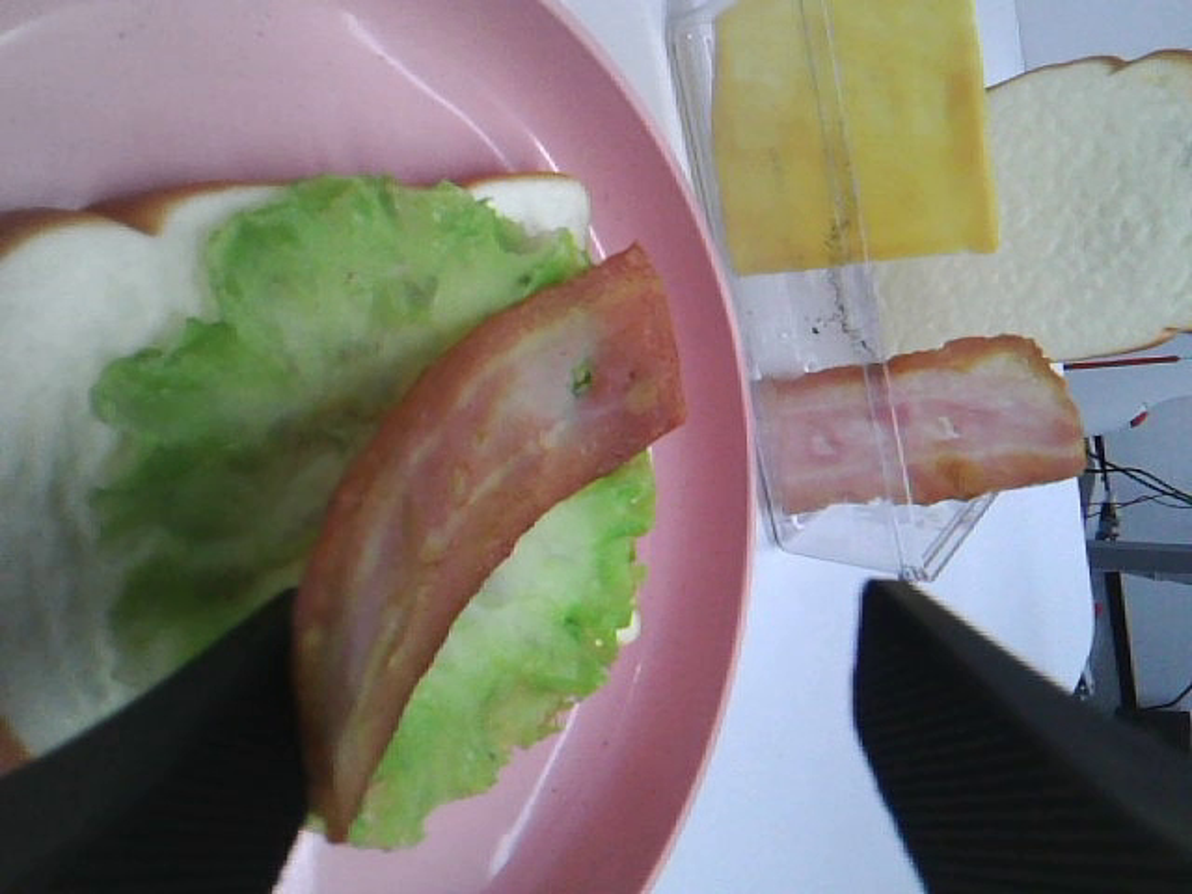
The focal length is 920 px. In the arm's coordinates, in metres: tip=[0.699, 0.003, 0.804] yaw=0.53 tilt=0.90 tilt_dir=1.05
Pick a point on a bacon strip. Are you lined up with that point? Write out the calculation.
Bacon strip: pixel (561, 386)
Where the gripper would land if lowered straight down: (466, 621)
Gap right in the image ~ 0.026 m
Gap up in the image ~ 0.036 m
Image right, in the arm's axes = (cos(yaw), sin(yaw)) = (cos(0.53), sin(0.53)) = (0.863, 0.506)
Image up, in the arm's axes = (-sin(yaw), cos(yaw)) = (-0.506, 0.863)
Move = gap right * image right + gap up * image up = 0.026 * (0.863, 0.506) + 0.036 * (-0.506, 0.863) = (0.004, 0.044) m
Goal = tip + move = (0.699, 0.003) + (0.004, 0.044) = (0.703, 0.047) m
Length of the move = sqrt(0.004**2 + 0.044**2) = 0.044 m
Lined up (within 0.02 m)? 0.044 >= 0.02, so no
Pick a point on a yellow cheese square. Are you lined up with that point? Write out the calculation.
Yellow cheese square: pixel (859, 166)
Where the gripper would land if lowered straight down: (466, 621)
Gap right in the image ~ 0.140 m
Gap up in the image ~ 0.102 m
Image right, in the arm's axes = (cos(yaw), sin(yaw)) = (cos(0.53), sin(0.53)) = (0.863, 0.506)
Image up, in the arm's axes = (-sin(yaw), cos(yaw)) = (-0.506, 0.863)
Move = gap right * image right + gap up * image up = 0.140 * (0.863, 0.506) + 0.102 * (-0.506, 0.863) = (0.069, 0.159) m
Goal = tip + move = (0.699, 0.003) + (0.069, 0.159) = (0.768, 0.162) m
Length of the move = sqrt(0.069**2 + 0.159**2) = 0.173 m
Lined up (within 0.02 m)? 0.173 >= 0.02, so no
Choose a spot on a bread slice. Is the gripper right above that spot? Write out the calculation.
Bread slice: pixel (1086, 278)
Where the gripper would land if lowered straight down: (466, 621)
Gap right in the image ~ 0.260 m
Gap up in the image ~ 0.086 m
Image right, in the arm's axes = (cos(yaw), sin(yaw)) = (cos(0.53), sin(0.53)) = (0.863, 0.506)
Image up, in the arm's axes = (-sin(yaw), cos(yaw)) = (-0.506, 0.863)
Move = gap right * image right + gap up * image up = 0.260 * (0.863, 0.506) + 0.086 * (-0.506, 0.863) = (0.181, 0.206) m
Goal = tip + move = (0.699, 0.003) + (0.181, 0.206) = (0.880, 0.209) m
Length of the move = sqrt(0.181**2 + 0.206**2) = 0.274 m
Lined up (within 0.02 m)? 0.274 >= 0.02, so no
